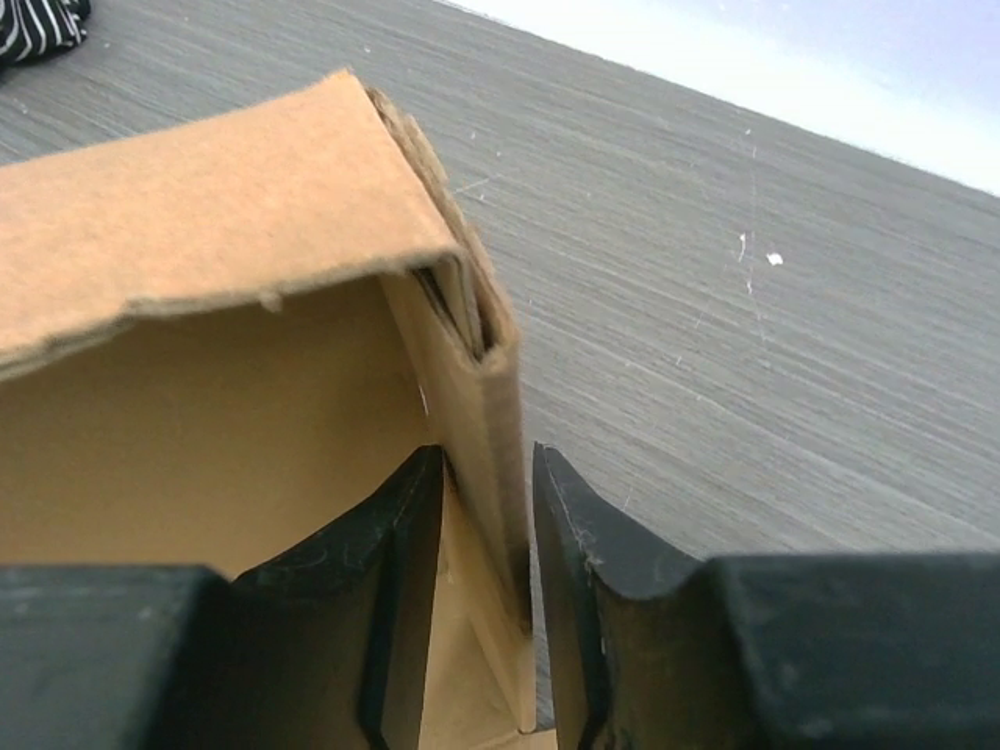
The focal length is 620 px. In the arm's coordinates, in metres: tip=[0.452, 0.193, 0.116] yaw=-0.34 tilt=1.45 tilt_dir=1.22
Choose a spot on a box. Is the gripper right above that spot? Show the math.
Box: pixel (216, 421)
Spot straight below the gripper: (482, 455)
Error right in the picture ≈ -0.080 m
Error up in the picture ≈ 0.024 m
Picture right, in the arm's axes = (cos(yaw), sin(yaw)) = (cos(-0.34), sin(-0.34)) = (0.943, -0.333)
Picture up, in the arm's axes = (-sin(yaw), cos(yaw)) = (0.333, 0.943)
Move = error right × picture right + error up × picture up = -0.080 × (0.943, -0.333) + 0.024 × (0.333, 0.943) = (-0.067, 0.049) m
New position = tip + move = (0.452, 0.193) + (-0.067, 0.049) = (0.385, 0.242) m
Length of the move = √((-0.067)² + 0.049²) = 0.083 m
Lined up (within 0.02 m)? 0.083 ≥ 0.02, so no
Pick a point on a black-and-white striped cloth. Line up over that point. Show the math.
Black-and-white striped cloth: pixel (39, 30)
Spot straight below the gripper: (482, 455)
Error right in the picture ≈ -0.272 m
Error up in the picture ≈ 0.320 m
Picture right, in the arm's axes = (cos(yaw), sin(yaw)) = (cos(-0.34), sin(-0.34)) = (0.943, -0.333)
Picture up, in the arm's axes = (-sin(yaw), cos(yaw)) = (0.333, 0.943)
Move = error right × picture right + error up × picture up = -0.272 × (0.943, -0.333) + 0.320 × (0.333, 0.943) = (-0.150, 0.392) m
New position = tip + move = (0.452, 0.193) + (-0.150, 0.392) = (0.302, 0.585) m
Length of the move = √((-0.150)² + 0.392²) = 0.420 m
Lined up before moving (within 0.02 m)? 0.420 ≥ 0.02, so no
